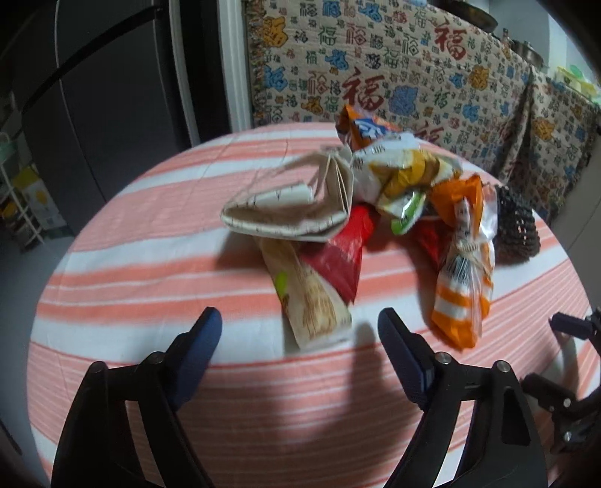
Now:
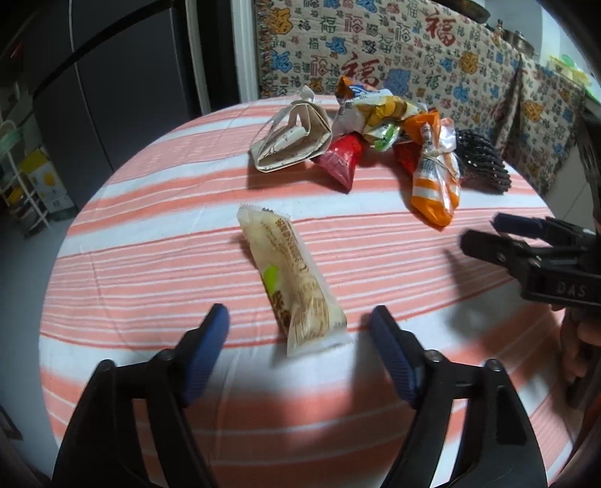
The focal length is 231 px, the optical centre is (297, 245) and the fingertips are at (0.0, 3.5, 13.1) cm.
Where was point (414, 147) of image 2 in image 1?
[441, 228]
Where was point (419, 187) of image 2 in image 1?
[444, 301]
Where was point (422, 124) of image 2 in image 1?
[458, 200]
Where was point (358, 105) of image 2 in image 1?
[372, 165]
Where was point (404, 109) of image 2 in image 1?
[436, 170]
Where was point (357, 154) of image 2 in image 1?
[367, 239]
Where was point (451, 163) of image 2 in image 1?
[489, 258]
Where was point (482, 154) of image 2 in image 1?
[517, 221]
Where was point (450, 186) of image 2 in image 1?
[483, 291]
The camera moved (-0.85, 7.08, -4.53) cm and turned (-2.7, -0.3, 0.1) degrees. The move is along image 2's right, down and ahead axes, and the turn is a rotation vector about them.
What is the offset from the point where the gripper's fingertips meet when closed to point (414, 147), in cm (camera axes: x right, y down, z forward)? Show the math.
Match in image 1: (441, 228)
Lens distortion: too large to triangulate
Estimated depth ≈ 17.8 cm
Right of the camera ≈ 10.7 cm
Down from the camera ≈ -9.0 cm
Offset = (right, down, depth) − fingertips = (10.7, -9.0, 17.8) − (0.0, 3.5, 13.1) = (10.7, -12.5, 4.7) cm
Between the fingers? no
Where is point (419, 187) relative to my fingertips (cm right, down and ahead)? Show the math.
Match in image 1: (444, 301)
Lens distortion: too large to triangulate
Estimated depth ≈ 15.6 cm
Right of the camera ≈ 9.4 cm
Down from the camera ≈ -4.4 cm
Offset = (right, down, depth) − fingertips = (9.4, -4.4, 15.6) − (0.0, 3.5, 13.1) = (9.4, -7.9, 2.5) cm
Between the fingers? no
